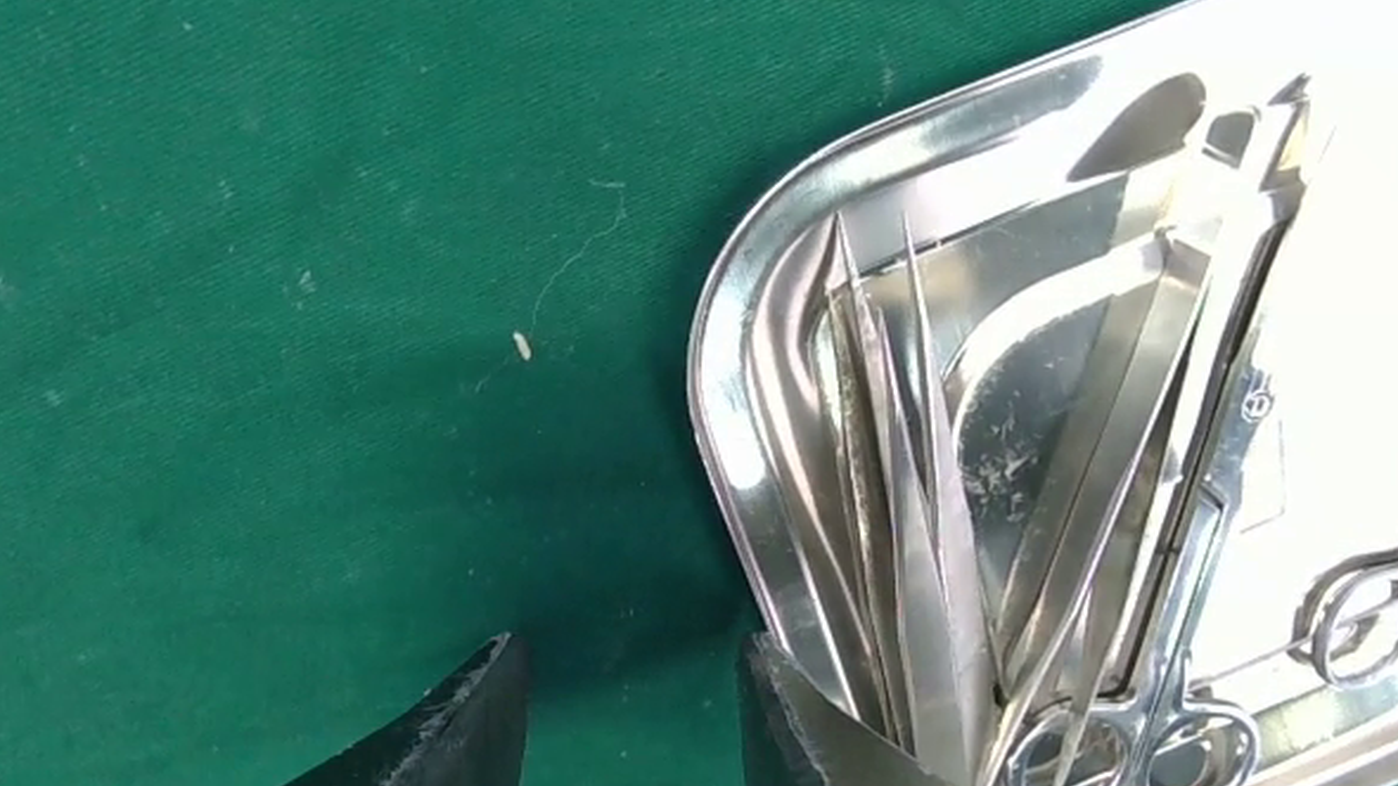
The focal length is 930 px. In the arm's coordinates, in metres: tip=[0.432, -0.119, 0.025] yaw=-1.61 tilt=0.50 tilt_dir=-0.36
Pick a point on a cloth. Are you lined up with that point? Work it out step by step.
Cloth: pixel (321, 226)
Where the gripper would land: (630, 627)
Gap right in the picture ≈ -0.042 m
Gap up in the picture ≈ 0.065 m
Picture right, in the arm's axes = (cos(yaw), sin(yaw)) = (cos(-1.61), sin(-1.61)) = (-0.039, -0.999)
Picture up, in the arm's axes = (-sin(yaw), cos(yaw)) = (0.999, -0.039)
Move = gap right × picture right + gap up × picture up = -0.042 × (-0.039, -0.999) + 0.065 × (0.999, -0.039) = (0.067, 0.039) m
New position = tip + move = (0.432, -0.119) + (0.067, 0.039) = (0.499, -0.080) m
Length of the move = √(0.067² + 0.039²) = 0.078 m
Lined up (within 0.02 m)? 0.078 ≥ 0.02, so no
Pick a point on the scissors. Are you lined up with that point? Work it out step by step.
Scissors: pixel (1140, 723)
Where the gripper would land: (630, 627)
Gap right in the picture ≈ 0.099 m
Gap up in the picture ≈ -0.029 m
Picture right, in the arm's axes = (cos(yaw), sin(yaw)) = (cos(-1.61), sin(-1.61)) = (-0.039, -0.999)
Picture up, in the arm's axes = (-sin(yaw), cos(yaw)) = (0.999, -0.039)
Move = gap right × picture right + gap up × picture up = 0.099 × (-0.039, -0.999) + (-0.029) × (0.999, -0.039) = (-0.033, -0.098) m
New position = tip + move = (0.432, -0.119) + (-0.033, -0.098) = (0.399, -0.217) m
Length of the move = √((-0.033)² + (-0.098)²) = 0.103 m
Lined up (within 0.02 m)? 0.103 ≥ 0.02, so no
